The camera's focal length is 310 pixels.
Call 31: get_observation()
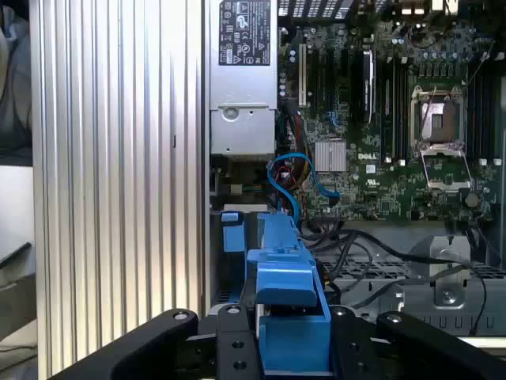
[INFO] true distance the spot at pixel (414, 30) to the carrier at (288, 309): 470 mm
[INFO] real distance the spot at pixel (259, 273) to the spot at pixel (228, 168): 249 mm
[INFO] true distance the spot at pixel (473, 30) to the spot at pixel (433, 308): 391 mm
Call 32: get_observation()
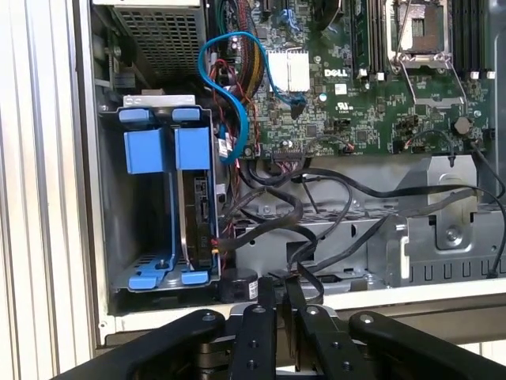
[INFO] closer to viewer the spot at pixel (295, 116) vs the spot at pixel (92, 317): the spot at pixel (92, 317)
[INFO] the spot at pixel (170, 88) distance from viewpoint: 324 mm
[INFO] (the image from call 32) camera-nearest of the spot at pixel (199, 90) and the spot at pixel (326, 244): the spot at pixel (326, 244)
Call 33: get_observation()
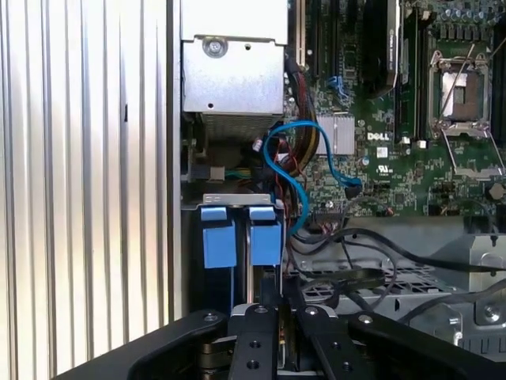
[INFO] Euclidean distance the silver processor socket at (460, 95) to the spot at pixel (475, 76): 29 mm
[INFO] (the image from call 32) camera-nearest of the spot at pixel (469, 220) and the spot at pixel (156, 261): the spot at pixel (156, 261)
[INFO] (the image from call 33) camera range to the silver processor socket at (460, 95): 366 mm
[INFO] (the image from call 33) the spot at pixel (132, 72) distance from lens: 336 mm
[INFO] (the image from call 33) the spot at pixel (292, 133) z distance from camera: 304 mm
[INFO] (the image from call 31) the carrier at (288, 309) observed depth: 116 mm
